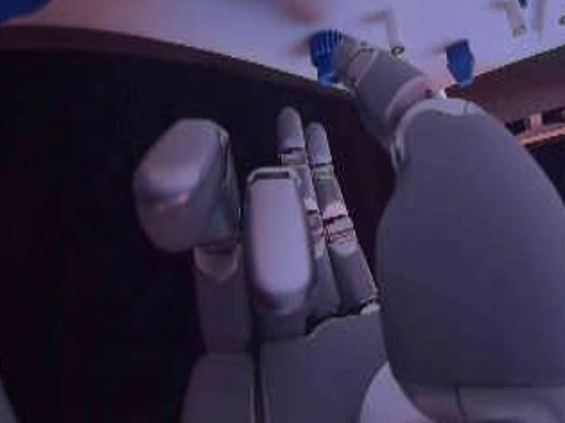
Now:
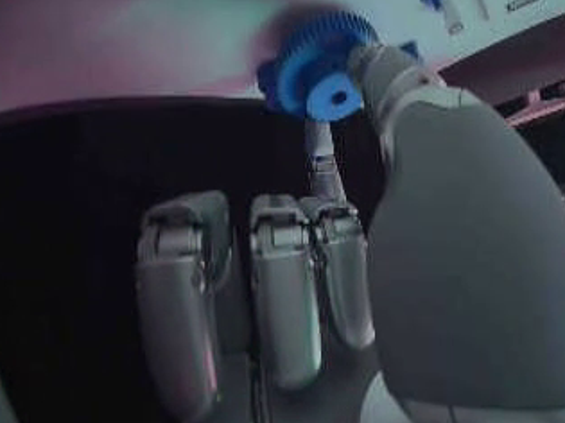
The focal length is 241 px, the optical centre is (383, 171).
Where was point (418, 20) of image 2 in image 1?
[483, 17]
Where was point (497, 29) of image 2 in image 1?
[545, 40]
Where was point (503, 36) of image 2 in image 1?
[541, 50]
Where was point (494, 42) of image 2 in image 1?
[532, 54]
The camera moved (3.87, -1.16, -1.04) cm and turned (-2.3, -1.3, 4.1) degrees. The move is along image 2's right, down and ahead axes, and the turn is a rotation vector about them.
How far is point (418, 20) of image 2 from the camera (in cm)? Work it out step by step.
In image 1: (483, 17)
Lens distortion: too large to triangulate
Depth by eye: about 14.6 cm
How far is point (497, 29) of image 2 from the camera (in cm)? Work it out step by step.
In image 1: (545, 40)
Lens distortion: too large to triangulate
Depth by eye: about 17.9 cm
